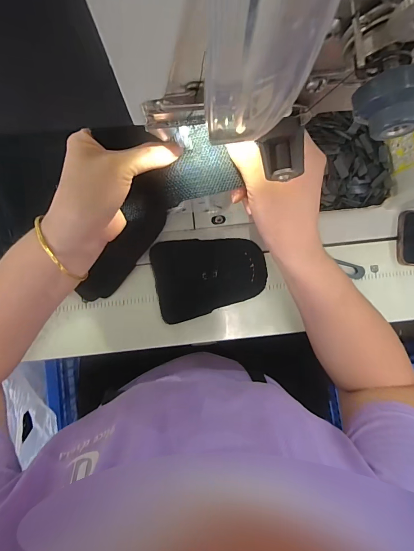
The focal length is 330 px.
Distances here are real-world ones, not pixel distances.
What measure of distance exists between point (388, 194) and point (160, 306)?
328 millimetres

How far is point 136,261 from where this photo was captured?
0.448 m

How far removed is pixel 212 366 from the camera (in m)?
0.518

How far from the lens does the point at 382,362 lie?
0.343 m

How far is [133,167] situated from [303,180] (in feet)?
0.431

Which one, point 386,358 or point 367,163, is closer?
point 386,358

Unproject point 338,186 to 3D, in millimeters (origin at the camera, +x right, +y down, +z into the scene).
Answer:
(168, -114, 427)

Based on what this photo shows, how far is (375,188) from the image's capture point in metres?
0.428

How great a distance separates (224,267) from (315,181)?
8.03 inches

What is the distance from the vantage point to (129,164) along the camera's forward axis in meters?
0.250

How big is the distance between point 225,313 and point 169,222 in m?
0.144

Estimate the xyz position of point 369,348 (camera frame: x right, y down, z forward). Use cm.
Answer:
(16.2, 7.3, 33.3)

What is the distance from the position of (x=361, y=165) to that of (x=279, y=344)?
26.9 centimetres

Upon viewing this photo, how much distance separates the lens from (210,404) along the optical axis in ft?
0.992

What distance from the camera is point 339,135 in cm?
41.8

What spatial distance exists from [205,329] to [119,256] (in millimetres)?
149

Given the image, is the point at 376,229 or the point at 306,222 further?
the point at 376,229

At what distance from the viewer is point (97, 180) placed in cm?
24.5

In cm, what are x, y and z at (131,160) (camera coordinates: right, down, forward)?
(-5.6, -8.6, 25.0)

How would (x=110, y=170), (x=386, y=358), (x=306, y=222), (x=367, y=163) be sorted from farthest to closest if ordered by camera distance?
(x=367, y=163) > (x=386, y=358) > (x=306, y=222) > (x=110, y=170)

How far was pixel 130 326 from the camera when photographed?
447 mm

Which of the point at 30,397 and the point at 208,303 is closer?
the point at 208,303

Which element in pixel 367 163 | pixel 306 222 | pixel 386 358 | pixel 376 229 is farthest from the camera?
pixel 376 229
